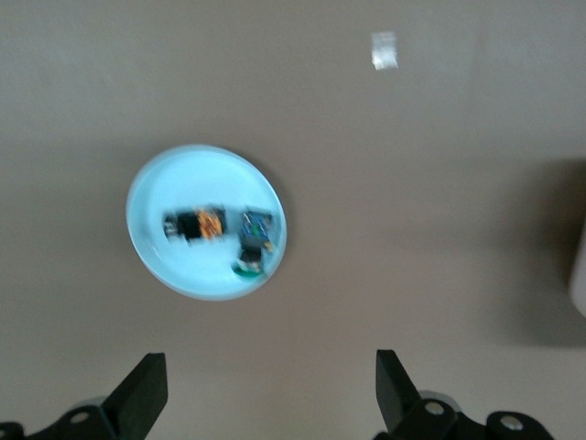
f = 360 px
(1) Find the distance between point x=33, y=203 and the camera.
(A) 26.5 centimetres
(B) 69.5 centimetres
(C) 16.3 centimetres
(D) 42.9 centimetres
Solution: D
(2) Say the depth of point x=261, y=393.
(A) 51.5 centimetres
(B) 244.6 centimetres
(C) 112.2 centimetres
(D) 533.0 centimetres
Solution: A
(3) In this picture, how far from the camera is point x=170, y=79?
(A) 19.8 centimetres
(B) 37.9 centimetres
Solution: B
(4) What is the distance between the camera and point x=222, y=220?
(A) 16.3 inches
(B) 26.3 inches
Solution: A
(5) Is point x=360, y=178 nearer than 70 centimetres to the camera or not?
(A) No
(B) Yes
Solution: B
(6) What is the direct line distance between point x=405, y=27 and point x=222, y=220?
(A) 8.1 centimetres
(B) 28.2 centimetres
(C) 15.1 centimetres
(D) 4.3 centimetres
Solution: B
